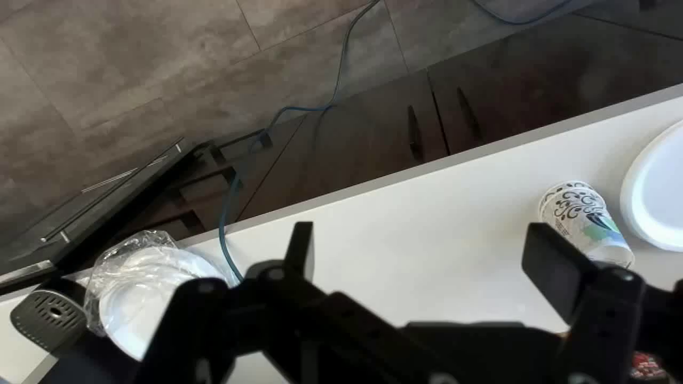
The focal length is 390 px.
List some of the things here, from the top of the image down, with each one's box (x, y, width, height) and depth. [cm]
- white plate: [620, 121, 63, 131], 56.1 cm
- patterned paper cup: [539, 181, 95, 87], 52.4 cm
- clear plastic bag: [84, 230, 148, 128], 70.5 cm
- white plate: [99, 247, 126, 114], 71.3 cm

